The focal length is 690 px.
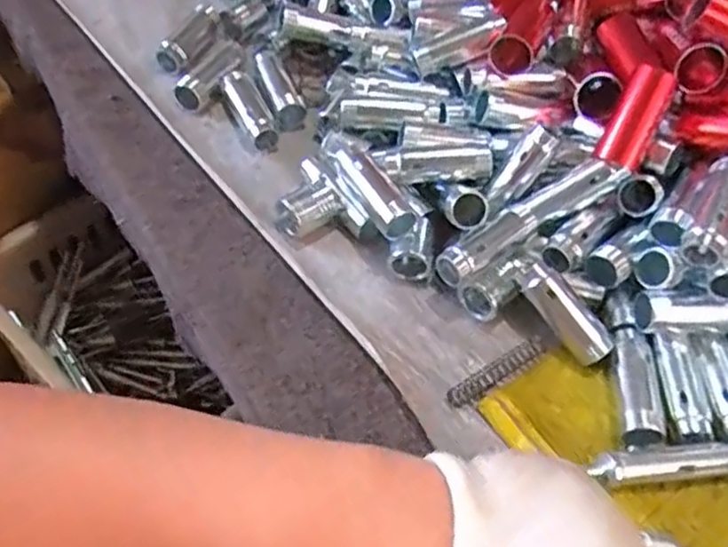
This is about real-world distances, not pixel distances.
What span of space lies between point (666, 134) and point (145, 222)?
35.2cm

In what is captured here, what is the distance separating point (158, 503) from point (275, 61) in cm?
39.5

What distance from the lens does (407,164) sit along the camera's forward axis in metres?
0.453

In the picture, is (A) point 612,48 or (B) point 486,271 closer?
(B) point 486,271

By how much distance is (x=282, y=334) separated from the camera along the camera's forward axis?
0.417 m

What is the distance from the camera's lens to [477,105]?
485 mm

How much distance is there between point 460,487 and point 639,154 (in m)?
0.279

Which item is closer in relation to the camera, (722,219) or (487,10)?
(722,219)

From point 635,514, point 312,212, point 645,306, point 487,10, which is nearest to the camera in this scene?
point 635,514

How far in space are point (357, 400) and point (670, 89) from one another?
26.7cm

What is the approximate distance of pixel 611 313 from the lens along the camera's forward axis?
0.436 m

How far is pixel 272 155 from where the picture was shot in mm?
508

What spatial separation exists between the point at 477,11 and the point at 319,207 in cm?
20.2

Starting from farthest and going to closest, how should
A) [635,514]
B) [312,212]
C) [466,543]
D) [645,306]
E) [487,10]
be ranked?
[487,10] → [312,212] → [645,306] → [635,514] → [466,543]

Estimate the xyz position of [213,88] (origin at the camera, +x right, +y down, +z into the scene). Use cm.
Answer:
(-11.6, -14.3, 53.1)

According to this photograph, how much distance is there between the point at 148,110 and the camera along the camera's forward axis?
528 millimetres

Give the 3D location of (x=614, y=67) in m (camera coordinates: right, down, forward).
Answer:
(0.177, -0.146, 0.487)

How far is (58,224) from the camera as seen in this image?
2.749 ft

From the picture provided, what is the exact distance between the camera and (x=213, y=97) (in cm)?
53.1

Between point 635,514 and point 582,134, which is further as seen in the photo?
point 582,134

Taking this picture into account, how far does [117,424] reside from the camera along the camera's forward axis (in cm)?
26.8

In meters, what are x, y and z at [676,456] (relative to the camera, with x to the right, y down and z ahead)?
(0.173, 0.102, 0.381)

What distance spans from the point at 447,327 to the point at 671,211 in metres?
0.156
